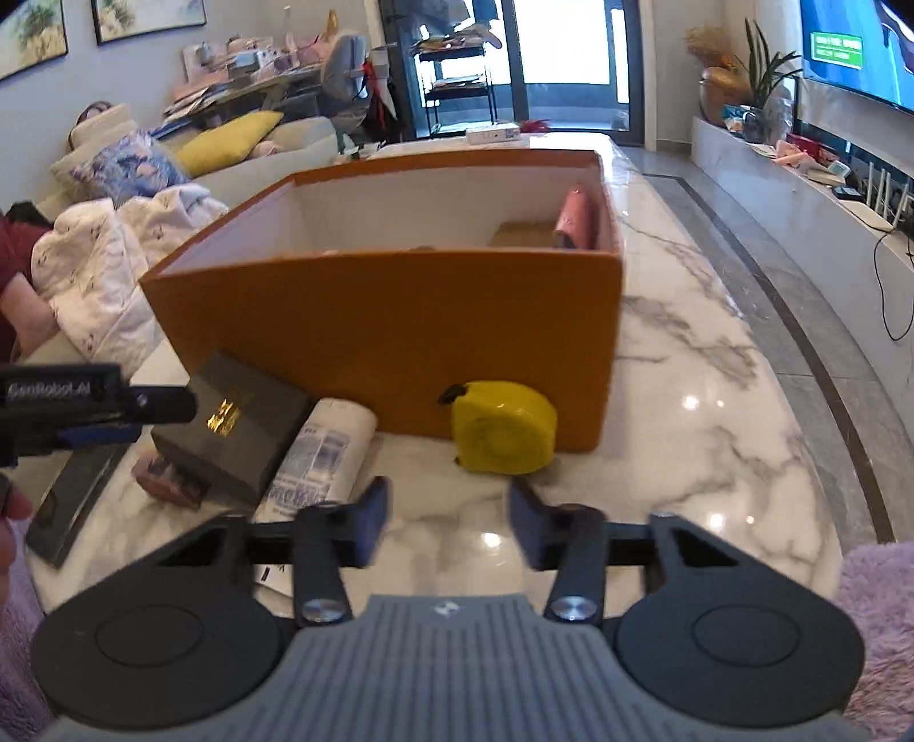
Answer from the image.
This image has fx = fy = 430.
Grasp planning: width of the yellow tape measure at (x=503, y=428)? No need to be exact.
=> Around 5 centimetres, I'd say.
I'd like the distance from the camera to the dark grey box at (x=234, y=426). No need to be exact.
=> I'd estimate 22 centimetres.
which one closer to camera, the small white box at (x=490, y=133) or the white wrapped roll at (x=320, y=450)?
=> The white wrapped roll.
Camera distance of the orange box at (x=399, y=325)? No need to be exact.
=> About 20 centimetres from the camera.
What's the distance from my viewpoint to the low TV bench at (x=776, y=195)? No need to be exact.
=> Somewhere near 118 centimetres.
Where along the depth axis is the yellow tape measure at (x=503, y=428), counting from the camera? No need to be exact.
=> 20 centimetres or so.
